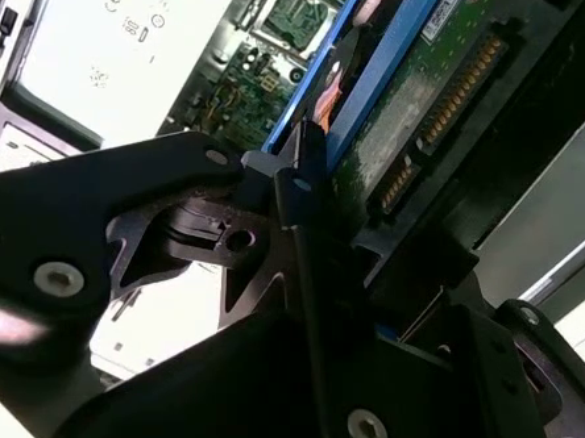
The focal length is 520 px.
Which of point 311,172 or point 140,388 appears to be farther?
point 311,172

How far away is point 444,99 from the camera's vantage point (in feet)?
0.344

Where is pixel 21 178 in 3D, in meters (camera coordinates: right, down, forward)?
(-0.042, -0.006, 0.082)

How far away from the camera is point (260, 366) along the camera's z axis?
77 mm

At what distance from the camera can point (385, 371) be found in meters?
0.081

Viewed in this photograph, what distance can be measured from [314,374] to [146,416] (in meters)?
0.023

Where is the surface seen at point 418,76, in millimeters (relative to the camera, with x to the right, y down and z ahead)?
(29, -33, 118)

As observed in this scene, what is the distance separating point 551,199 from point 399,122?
0.299 meters

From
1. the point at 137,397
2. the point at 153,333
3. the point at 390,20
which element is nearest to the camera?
the point at 137,397

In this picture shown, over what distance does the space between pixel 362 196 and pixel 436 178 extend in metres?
0.019

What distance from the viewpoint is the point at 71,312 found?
0.067 metres

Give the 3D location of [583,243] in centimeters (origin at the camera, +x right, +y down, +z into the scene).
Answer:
(16.6, 1.4, 29.1)

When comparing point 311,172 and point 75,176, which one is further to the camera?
point 311,172

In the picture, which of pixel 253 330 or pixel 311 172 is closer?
pixel 253 330

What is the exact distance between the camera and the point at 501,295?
346mm

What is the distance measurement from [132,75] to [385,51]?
17.6 centimetres

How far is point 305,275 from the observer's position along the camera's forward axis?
0.290 feet

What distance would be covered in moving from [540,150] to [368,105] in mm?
47

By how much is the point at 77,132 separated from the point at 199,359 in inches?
9.93

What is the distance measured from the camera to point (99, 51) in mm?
268

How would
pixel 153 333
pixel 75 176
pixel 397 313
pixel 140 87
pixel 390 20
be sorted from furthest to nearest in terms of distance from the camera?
pixel 153 333 → pixel 140 87 → pixel 390 20 → pixel 397 313 → pixel 75 176

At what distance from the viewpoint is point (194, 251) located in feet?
0.359

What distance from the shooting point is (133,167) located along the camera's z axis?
9.7 centimetres
